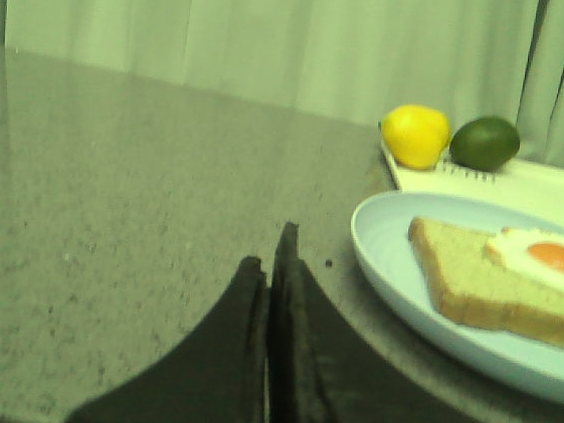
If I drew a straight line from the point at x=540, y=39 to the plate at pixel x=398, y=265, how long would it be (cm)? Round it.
53
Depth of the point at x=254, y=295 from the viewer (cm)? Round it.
10
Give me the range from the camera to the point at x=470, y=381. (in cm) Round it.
26
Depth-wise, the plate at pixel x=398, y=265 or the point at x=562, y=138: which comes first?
plate at pixel x=398, y=265
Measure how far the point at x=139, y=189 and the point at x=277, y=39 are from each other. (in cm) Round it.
42
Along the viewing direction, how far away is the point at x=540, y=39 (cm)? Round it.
70
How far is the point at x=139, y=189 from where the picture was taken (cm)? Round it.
40
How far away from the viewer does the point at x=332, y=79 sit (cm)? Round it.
75
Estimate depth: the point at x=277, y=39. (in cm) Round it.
73
